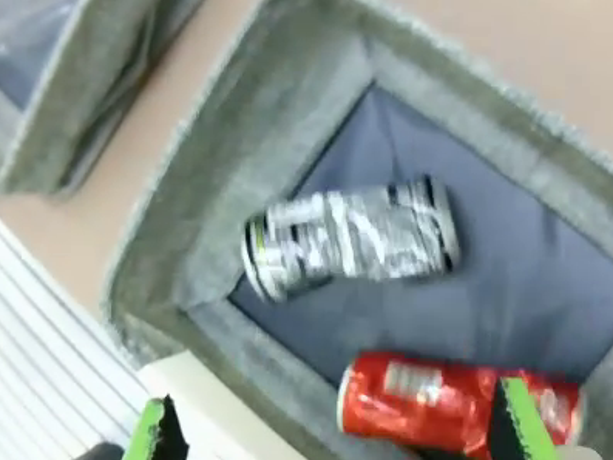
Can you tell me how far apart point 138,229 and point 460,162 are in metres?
0.179

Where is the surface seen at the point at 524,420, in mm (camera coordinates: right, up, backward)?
(49, -43, -116)

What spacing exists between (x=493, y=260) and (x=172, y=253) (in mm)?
189

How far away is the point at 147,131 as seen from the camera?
378mm

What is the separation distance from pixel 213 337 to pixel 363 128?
6.13 inches

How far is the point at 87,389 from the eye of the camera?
1.903ft

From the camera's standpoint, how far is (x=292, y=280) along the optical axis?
0.310 metres

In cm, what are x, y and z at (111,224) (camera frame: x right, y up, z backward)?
(-13.9, 0.5, -38.9)

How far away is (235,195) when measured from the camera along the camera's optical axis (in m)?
0.334

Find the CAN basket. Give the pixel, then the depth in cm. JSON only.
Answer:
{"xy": [289, 91], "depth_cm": 31.0}

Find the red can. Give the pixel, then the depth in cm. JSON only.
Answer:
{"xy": [442, 403], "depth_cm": 27.0}

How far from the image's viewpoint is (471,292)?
1.016 ft

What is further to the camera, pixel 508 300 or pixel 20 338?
pixel 20 338

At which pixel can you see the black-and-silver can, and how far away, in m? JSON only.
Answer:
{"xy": [349, 241], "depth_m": 0.295}

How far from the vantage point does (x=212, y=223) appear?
1.112ft

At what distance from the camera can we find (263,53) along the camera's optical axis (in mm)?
271

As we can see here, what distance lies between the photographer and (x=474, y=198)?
12.06 inches

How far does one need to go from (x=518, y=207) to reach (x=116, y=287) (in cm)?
22.7

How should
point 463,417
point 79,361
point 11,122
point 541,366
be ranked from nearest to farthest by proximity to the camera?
point 463,417, point 541,366, point 11,122, point 79,361
